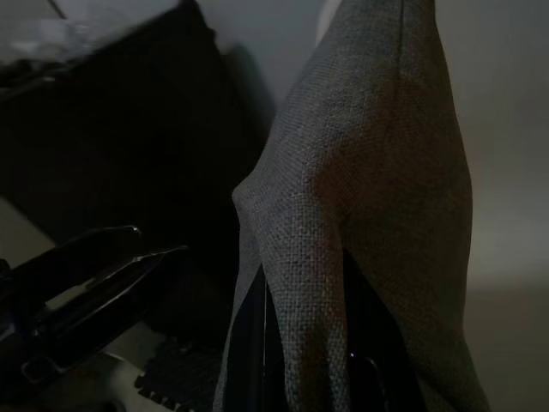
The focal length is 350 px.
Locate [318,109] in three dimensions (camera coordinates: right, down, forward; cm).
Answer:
(1.3, -2.6, 10.1)

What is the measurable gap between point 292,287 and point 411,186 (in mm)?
62

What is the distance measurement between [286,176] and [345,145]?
18mm

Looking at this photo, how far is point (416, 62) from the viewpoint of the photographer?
11.8cm

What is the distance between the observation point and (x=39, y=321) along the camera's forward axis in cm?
15.8

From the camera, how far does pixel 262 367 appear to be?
0.062 m

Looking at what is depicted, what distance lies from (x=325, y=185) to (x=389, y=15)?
3.26 inches

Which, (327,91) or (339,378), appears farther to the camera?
(327,91)

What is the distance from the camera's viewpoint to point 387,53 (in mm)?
116

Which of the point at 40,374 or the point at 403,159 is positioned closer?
the point at 403,159

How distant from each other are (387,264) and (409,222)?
1.7 cm

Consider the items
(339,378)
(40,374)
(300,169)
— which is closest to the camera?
(339,378)

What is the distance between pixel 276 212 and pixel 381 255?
0.040 meters

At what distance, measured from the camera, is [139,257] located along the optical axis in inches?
7.66

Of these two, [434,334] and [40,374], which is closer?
[434,334]

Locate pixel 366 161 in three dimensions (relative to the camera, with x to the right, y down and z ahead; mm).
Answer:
(26, -10, 98)

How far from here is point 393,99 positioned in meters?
0.106

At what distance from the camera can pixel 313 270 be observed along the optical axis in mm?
69

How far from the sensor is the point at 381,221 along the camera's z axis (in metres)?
0.106

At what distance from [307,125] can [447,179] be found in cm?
5.6

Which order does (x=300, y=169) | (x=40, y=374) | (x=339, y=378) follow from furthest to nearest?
(x=40, y=374)
(x=300, y=169)
(x=339, y=378)

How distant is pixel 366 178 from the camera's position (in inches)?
3.91

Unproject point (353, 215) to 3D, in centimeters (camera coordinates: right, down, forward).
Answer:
(2.3, 0.5, 10.0)
